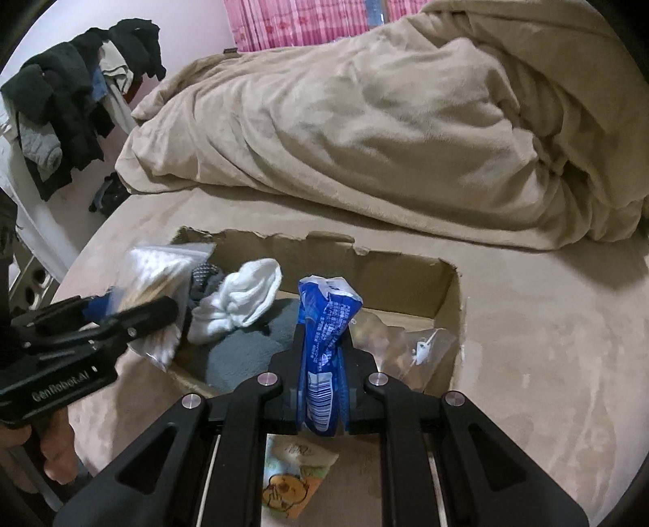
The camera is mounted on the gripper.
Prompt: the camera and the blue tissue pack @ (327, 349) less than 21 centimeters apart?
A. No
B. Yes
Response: B

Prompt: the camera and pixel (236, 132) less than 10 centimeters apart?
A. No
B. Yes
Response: A

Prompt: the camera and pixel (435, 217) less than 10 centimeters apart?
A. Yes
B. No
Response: B

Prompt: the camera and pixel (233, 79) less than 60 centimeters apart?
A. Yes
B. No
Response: A

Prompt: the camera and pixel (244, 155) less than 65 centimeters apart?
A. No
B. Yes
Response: B

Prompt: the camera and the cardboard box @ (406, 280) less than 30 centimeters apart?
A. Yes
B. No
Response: A

